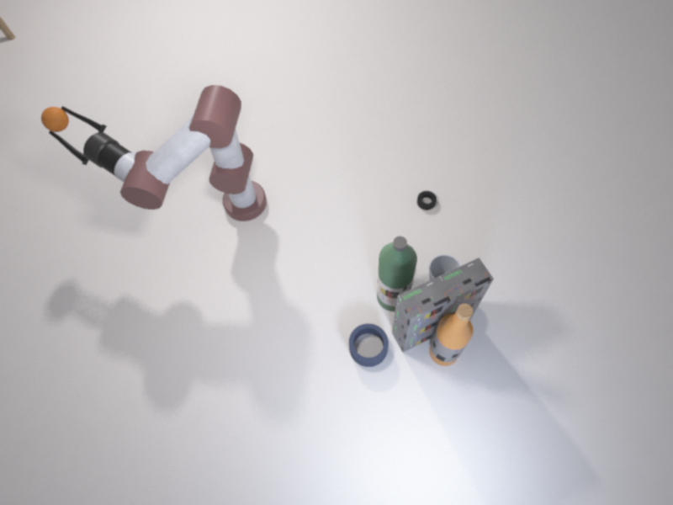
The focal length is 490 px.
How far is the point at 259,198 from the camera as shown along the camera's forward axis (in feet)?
4.77

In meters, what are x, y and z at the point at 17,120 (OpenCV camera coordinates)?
(-1.107, -0.457, 1.696)

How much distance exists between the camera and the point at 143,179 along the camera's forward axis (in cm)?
114.1

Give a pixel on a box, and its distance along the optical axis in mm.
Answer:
(437, 302), 1036 mm

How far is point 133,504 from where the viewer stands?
112.9cm

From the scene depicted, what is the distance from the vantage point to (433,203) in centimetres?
143.3

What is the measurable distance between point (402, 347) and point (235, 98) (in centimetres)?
72.6

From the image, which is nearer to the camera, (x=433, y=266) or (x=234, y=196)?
(x=433, y=266)

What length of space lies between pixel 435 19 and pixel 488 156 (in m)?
0.65

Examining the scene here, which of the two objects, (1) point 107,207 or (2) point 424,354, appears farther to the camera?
(1) point 107,207

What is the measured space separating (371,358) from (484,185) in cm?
64.4

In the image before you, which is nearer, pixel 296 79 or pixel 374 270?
pixel 374 270

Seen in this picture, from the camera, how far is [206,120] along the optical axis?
108.7cm

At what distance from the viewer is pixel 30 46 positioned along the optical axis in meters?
1.87

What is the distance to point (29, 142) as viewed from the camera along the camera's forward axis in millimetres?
1648

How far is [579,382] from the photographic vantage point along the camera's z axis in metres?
1.20

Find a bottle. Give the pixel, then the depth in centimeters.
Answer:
(452,336), 105.7 centimeters

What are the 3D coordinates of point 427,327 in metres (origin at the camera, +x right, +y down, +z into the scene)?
(0.216, 0.178, 1.155)

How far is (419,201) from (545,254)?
380 millimetres
